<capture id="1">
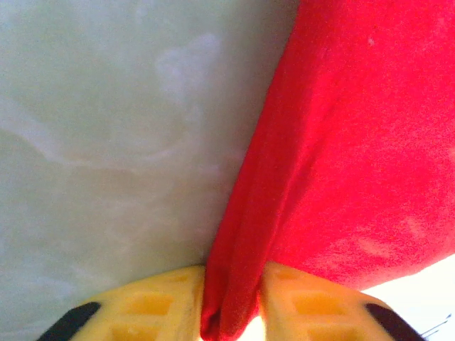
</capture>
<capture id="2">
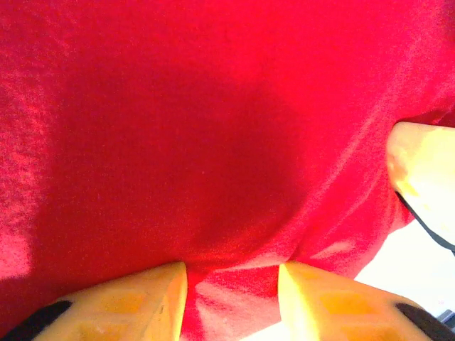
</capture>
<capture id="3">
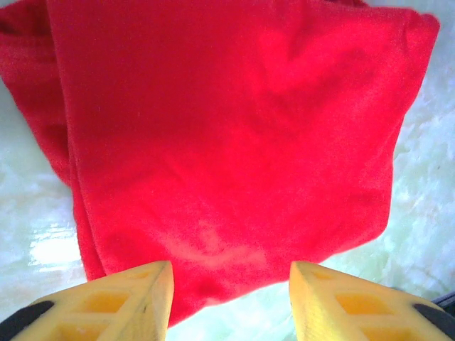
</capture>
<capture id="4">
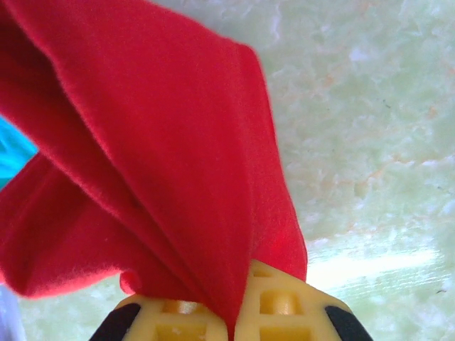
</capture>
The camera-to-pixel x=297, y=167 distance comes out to 327 mm.
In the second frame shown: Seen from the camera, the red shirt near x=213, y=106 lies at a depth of 77 mm.
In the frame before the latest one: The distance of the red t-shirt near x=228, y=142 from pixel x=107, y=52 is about 80 mm.
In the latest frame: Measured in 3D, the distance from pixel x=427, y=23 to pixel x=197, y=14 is 259 mm.
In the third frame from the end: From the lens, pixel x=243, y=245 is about 95 mm away.
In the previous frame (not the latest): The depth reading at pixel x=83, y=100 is 136 mm.
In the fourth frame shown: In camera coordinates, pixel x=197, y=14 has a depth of 325 mm.
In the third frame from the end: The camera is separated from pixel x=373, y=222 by 133 mm.
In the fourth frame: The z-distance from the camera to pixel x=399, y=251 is 324 mm.
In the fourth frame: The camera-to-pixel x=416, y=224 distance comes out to 322 mm.
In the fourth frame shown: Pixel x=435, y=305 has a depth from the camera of 325 mm.
